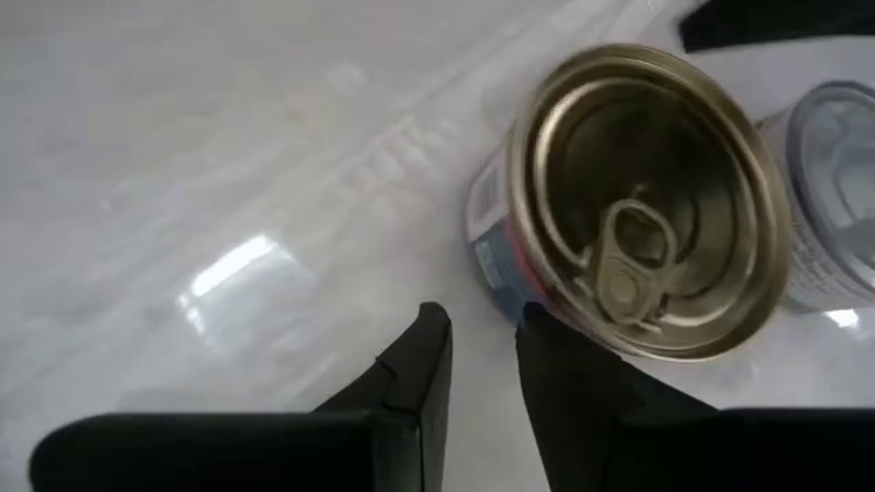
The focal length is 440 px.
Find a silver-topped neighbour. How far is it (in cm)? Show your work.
Location: (836, 185)
Opposite edges: (816, 88), (816, 310)
Size in pixels = 310 − 88 = 222 px
Physical size ≈ 8.3 cm
Depth = focal length × physical size ÷ size in pixels = 440 × 8.3 ÷ 222 = 16.5 cm
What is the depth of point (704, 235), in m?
0.115
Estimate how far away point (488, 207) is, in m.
0.113
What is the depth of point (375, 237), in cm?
13.4
